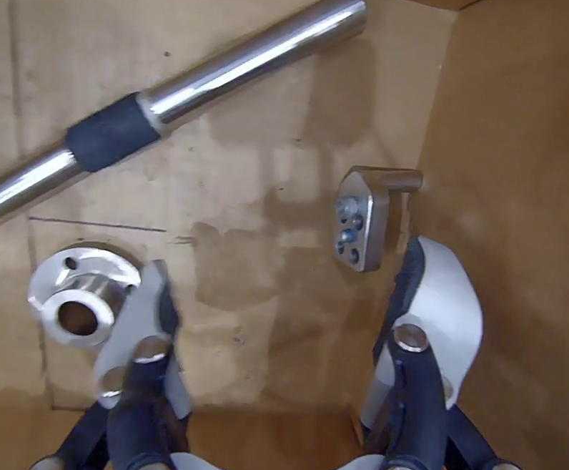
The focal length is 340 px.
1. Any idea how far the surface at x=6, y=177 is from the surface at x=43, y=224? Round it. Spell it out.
three centimetres
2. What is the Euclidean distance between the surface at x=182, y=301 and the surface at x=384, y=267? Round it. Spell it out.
ten centimetres
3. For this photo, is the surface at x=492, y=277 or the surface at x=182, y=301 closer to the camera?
the surface at x=492, y=277
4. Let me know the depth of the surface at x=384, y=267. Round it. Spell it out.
eighteen centimetres
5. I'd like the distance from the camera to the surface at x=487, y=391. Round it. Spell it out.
ten centimetres
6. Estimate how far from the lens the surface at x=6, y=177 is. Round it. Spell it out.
thirteen centimetres
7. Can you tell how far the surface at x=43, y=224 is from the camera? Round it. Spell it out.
fifteen centimetres
